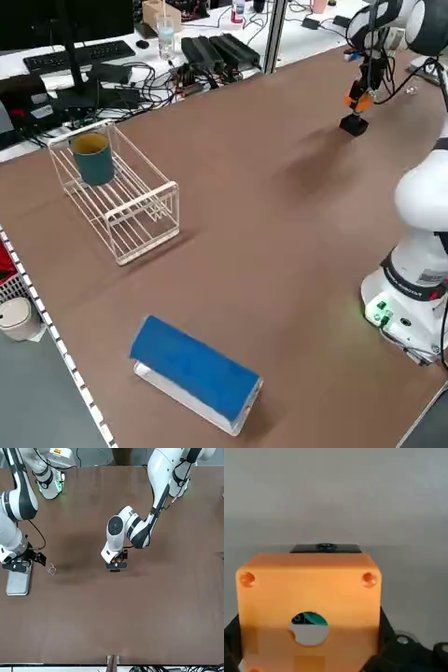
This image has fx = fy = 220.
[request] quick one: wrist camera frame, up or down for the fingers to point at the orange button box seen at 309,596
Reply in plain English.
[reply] Up from the camera's view.
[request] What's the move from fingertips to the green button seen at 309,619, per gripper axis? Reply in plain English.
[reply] That's 0.003 m to the left, 0.004 m down and 0.004 m back.
